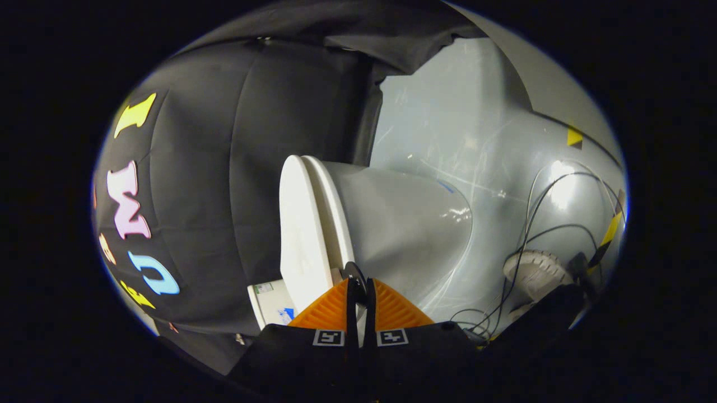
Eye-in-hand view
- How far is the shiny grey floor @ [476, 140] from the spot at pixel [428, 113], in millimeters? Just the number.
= 174
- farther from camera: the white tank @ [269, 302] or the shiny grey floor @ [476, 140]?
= white tank
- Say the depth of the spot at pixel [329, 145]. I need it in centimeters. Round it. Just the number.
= 69
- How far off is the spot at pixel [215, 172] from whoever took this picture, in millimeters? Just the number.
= 467
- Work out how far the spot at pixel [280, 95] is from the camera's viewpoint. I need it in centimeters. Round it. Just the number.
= 48
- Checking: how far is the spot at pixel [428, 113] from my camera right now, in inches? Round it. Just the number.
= 15
